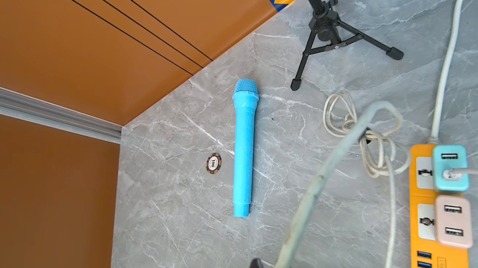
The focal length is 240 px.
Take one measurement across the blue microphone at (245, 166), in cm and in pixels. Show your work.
Real span ≈ 22.8 cm
Edges: (245, 78), (245, 216)
Apparent span = 216 - 78 = 138 px
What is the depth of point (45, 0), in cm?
42.8
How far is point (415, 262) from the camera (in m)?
0.258
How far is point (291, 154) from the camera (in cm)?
40.7
